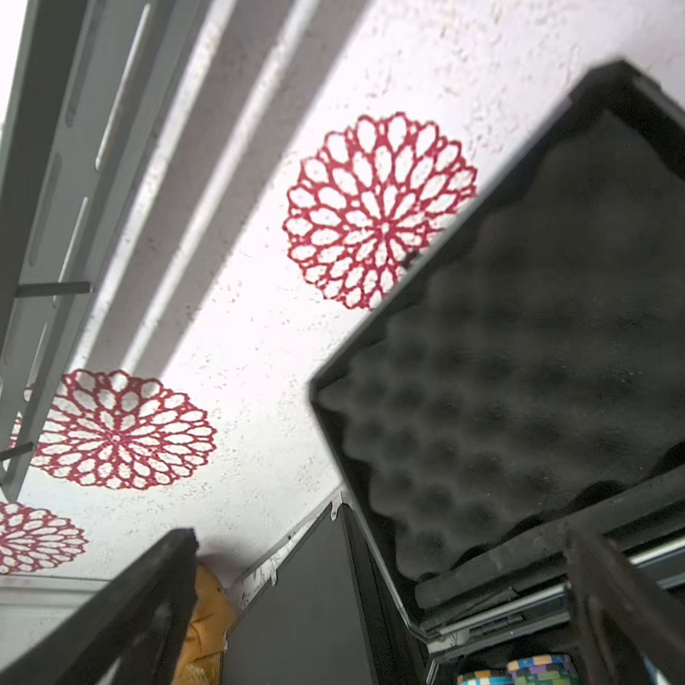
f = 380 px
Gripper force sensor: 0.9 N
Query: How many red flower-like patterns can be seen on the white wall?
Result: Three red flower-like patterns can be seen.
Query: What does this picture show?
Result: An open black case lined with bumpy dark foam is seen in front of a white wall decorated with red flower-like patterns, with grey metal shelving on the left.
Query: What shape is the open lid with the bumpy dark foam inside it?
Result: The foam-lined lid is rectangular.
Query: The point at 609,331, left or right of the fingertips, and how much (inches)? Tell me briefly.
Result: Probably 5.2 inches to the right.
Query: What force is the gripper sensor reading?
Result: 0.9 N
